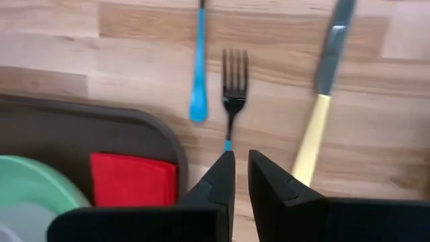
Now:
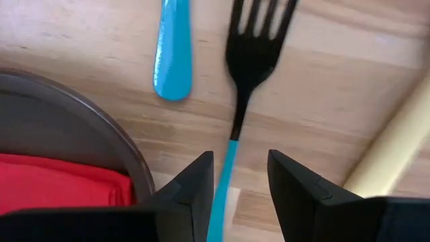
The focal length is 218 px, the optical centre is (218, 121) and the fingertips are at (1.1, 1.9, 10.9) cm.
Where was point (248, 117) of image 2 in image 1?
[235, 129]
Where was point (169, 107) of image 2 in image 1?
[197, 126]
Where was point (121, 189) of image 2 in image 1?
[171, 171]
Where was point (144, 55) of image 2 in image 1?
[184, 101]
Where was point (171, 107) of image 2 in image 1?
[198, 126]
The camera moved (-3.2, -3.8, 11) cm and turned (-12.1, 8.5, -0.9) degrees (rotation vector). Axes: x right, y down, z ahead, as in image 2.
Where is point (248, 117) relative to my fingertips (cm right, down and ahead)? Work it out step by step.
Same point in image 1: (235, 129)
Lens distortion: small
Corrected for the turn = (235, 129) rotated by (12.1, -8.5, 0.9) degrees = (203, 83)
Shift in x = 203 - 248 = -45 px
Pixels from centre = 203 - 218 = -15 px
Depth = (focal length × move right - pixels from centre × move ahead) / shift = (218 × (-3.2) - (-15) × 11) / (-45) = (-697.6 - (-165)) / (-45) = -532.6 / (-45) = 11.8 cm
Right of the camera = (x - centre x) × depth / focal length = (248 - 218) × 11.8 / 218 = 1.6 cm
Down from the camera = (y - centre y) × depth / focal length = (117 - 121) × 11.8 / 218 = -0.2 cm
From the fingertips = (right, down, depth) - fingertips = (1.6, -0.2, 11.8) - (1.1, 1.9, 10.9) = (0.5, -2.1, 0.9) cm
Is that point where the fingertips would close? no
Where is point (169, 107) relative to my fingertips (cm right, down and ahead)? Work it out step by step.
Same point in image 1: (197, 126)
Lens distortion: small
Corrected for the turn = (197, 126) rotated by (12.1, -8.5, 0.9) degrees = (163, 78)
Shift in y = 78 - 107 = -29 px
Pixels from centre = 78 - 121 = -43 px
Depth = (focal length × move down - pixels from centre × move ahead) / shift = (218 × (-3.8) - (-43) × 11) / (-29) = (-828.4 - (-473)) / (-29) = -355.4 / (-29) = 12.3 cm
Right of the camera = (x - centre x) × depth / focal length = (169 - 218) × 12.3 / 218 = -2.8 cm
Down from the camera = (y - centre y) × depth / focal length = (107 - 121) × 12.3 / 218 = -0.8 cm
From the fingertips = (right, down, depth) - fingertips = (-2.8, -0.8, 12.3) - (1.1, 1.9, 10.9) = (-3.9, -2.7, 1.4) cm
Is that point where the fingertips would close? no
